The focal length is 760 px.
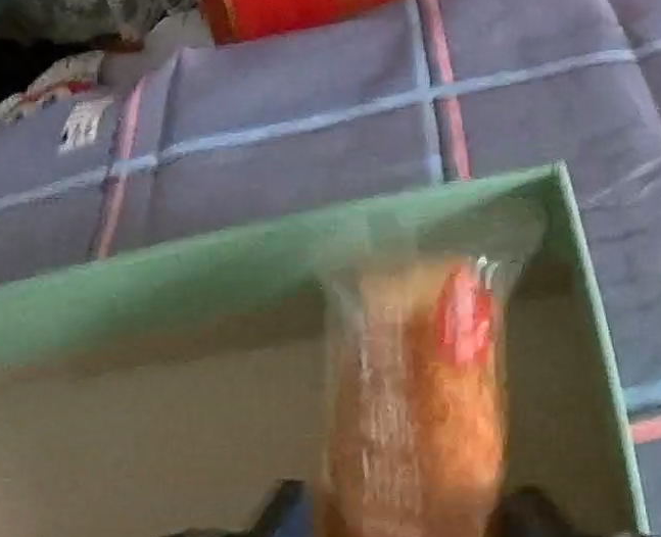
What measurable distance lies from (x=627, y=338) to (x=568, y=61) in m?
0.151

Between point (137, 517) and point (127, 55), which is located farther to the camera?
point (127, 55)

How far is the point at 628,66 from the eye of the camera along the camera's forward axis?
1.024 feet

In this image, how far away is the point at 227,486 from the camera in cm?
23.9

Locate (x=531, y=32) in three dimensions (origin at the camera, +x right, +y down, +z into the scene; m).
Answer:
(0.095, -0.116, 0.347)

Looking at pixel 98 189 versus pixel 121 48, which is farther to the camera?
pixel 121 48

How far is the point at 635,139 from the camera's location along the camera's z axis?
283mm

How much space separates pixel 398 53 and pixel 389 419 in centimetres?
26.9

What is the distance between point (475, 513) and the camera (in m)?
0.122

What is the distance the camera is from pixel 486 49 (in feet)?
1.143

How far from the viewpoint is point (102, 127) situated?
0.407 metres

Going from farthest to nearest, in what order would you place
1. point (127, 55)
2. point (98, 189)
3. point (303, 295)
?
point (127, 55)
point (98, 189)
point (303, 295)

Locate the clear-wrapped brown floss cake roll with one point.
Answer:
(415, 419)

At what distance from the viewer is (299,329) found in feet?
0.877

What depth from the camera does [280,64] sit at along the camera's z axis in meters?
0.390

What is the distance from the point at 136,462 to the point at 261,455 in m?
0.049

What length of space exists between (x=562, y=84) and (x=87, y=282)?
0.701ft

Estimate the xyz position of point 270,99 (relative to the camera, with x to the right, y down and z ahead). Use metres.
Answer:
(-0.031, -0.084, 0.373)
